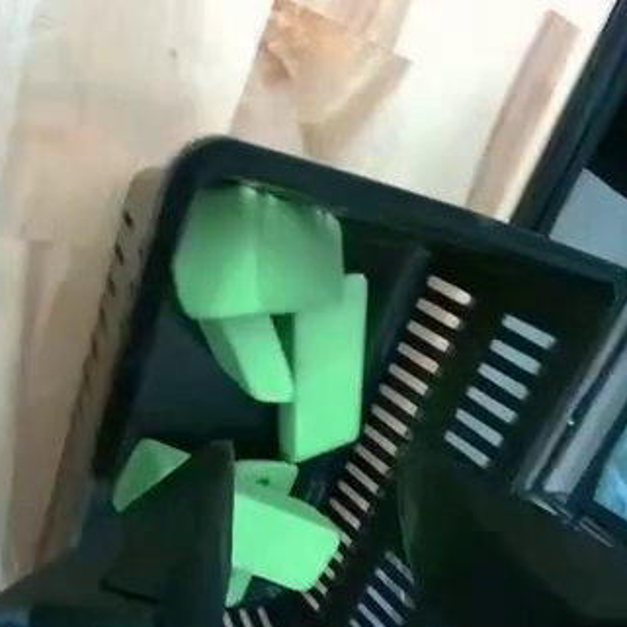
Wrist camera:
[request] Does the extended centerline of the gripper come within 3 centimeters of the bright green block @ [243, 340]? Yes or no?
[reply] Yes.
